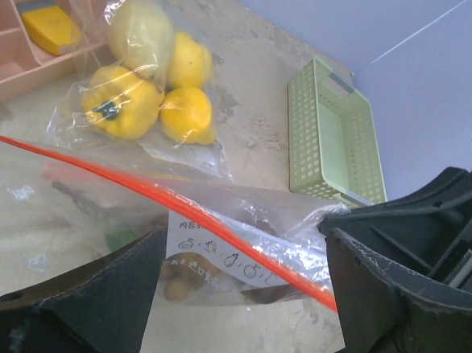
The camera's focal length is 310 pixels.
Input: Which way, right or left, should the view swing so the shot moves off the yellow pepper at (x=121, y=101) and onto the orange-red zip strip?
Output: right
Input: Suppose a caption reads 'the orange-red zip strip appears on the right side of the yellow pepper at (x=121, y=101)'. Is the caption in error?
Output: no
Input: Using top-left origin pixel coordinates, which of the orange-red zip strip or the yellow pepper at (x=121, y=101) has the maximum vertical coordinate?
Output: the orange-red zip strip
